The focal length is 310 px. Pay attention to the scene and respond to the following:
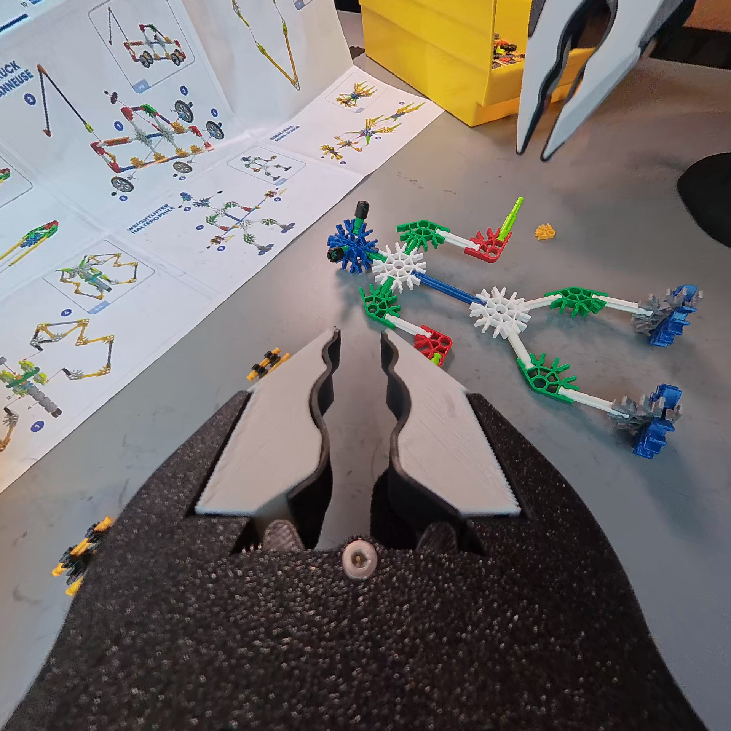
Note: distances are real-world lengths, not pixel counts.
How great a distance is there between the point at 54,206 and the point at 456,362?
14.33 inches

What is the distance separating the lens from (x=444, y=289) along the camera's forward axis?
0.21 meters

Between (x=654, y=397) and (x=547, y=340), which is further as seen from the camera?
(x=547, y=340)

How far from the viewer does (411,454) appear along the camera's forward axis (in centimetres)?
7.6

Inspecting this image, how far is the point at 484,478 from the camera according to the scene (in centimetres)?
7.1

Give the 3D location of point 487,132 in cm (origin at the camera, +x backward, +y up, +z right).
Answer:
(-34.3, 26.0, 13.7)

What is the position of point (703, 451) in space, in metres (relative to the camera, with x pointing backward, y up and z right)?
(-0.166, -0.046, 0.183)

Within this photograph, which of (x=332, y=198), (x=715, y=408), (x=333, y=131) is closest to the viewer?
(x=715, y=408)

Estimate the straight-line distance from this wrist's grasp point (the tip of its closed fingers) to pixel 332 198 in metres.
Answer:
0.20

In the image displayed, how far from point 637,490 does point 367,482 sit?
0.14 m

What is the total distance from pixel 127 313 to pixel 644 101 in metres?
0.59

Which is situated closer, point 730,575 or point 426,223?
point 730,575

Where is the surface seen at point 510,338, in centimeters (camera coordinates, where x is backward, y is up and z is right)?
(-19.7, 1.7, 9.3)

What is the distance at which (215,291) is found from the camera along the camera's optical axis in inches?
9.19

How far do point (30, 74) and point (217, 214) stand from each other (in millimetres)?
142

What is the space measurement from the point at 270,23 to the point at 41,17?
204 mm

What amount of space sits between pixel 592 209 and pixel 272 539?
349 millimetres

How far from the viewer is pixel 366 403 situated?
7.30 inches

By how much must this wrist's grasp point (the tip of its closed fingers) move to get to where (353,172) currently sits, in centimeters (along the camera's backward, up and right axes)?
(-15.6, 18.0, -1.2)

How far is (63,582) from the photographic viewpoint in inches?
5.63

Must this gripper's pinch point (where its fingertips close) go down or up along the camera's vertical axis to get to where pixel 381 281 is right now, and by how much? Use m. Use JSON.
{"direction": "up", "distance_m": 0.045}

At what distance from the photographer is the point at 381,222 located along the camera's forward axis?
270 mm

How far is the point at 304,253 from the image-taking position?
25.2cm

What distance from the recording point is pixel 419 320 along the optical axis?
0.21 m

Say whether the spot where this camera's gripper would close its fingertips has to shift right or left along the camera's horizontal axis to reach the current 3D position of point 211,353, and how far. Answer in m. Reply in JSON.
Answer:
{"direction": "left", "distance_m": 0.104}

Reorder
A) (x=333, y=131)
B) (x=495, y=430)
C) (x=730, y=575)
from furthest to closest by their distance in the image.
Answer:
1. (x=333, y=131)
2. (x=730, y=575)
3. (x=495, y=430)

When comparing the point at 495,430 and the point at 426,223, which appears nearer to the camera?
the point at 495,430
